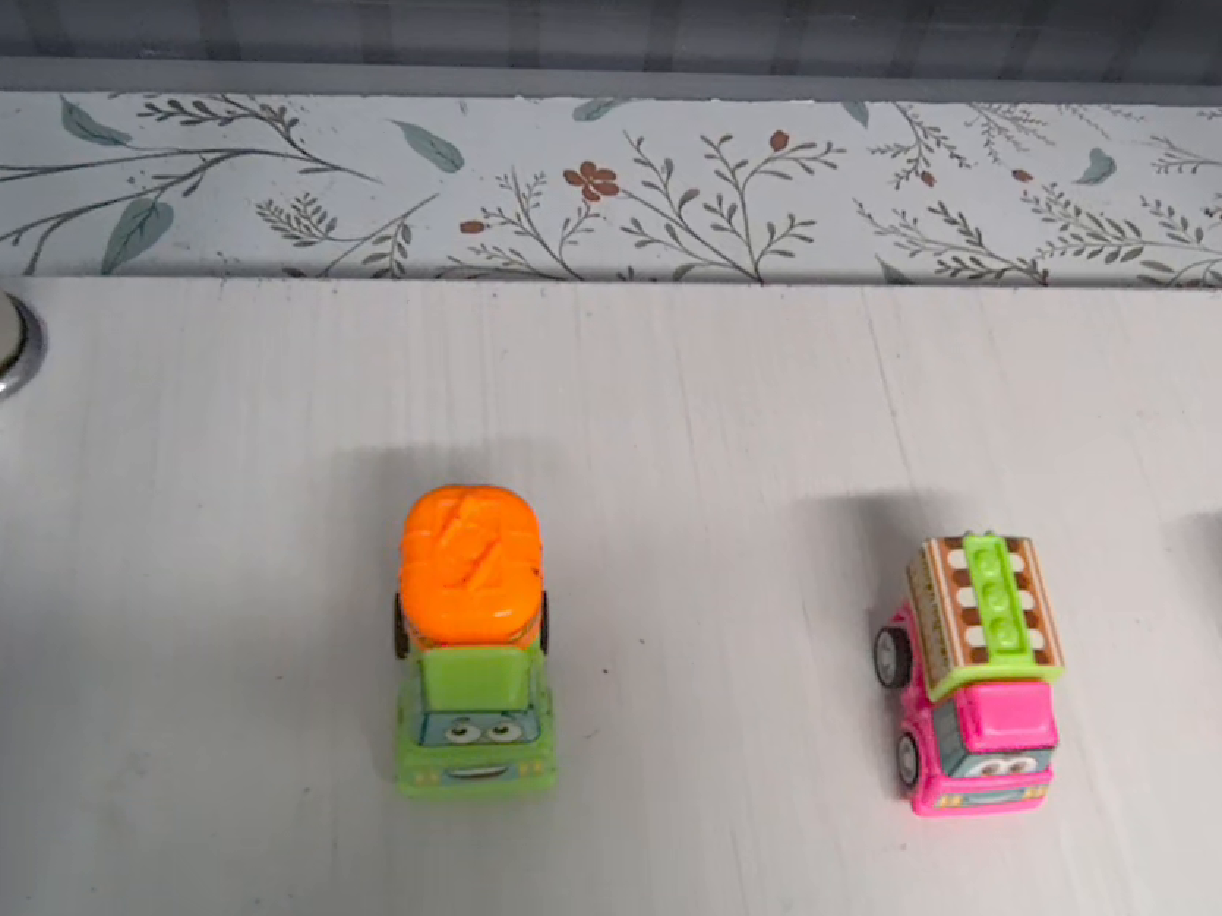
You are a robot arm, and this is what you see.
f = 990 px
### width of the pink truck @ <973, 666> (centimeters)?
approx. 4 centimeters

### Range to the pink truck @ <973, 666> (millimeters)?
approx. 192 millimeters

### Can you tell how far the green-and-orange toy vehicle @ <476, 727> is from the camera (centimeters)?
approx. 18 centimeters

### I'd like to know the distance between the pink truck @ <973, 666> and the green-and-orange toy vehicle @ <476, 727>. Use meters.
approx. 0.09 meters

